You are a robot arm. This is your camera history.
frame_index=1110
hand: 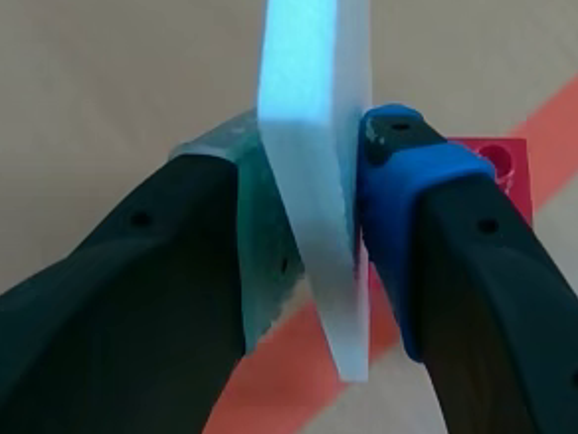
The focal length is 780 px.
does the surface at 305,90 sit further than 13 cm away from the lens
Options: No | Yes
No
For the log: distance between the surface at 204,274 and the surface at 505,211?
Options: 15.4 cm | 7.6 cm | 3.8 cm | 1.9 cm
3.8 cm
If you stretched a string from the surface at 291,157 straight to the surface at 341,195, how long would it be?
1.0 cm
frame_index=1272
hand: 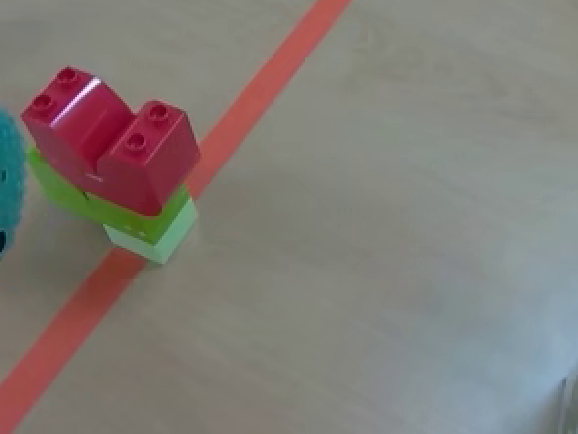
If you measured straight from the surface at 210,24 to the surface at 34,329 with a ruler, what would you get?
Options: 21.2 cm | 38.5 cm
21.2 cm
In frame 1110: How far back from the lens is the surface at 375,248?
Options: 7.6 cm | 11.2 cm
11.2 cm
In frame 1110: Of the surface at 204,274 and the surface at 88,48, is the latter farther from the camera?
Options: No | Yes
Yes
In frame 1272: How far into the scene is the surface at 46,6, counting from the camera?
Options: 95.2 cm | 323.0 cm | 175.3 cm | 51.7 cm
51.7 cm
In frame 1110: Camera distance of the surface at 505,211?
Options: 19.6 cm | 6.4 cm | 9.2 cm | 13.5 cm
9.2 cm
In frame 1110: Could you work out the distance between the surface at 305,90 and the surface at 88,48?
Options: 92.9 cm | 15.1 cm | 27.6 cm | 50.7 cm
15.1 cm
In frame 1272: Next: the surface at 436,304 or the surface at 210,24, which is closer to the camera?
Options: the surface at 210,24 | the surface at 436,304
the surface at 436,304
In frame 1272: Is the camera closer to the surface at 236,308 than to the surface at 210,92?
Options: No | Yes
Yes
